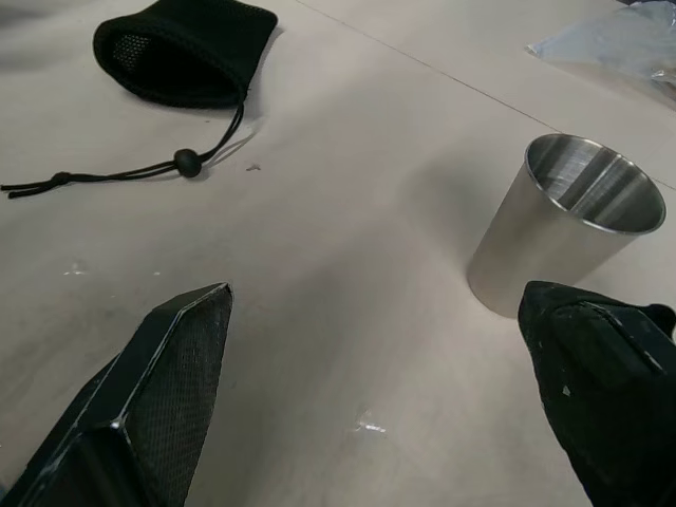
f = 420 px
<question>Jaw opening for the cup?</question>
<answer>56mm</answer>
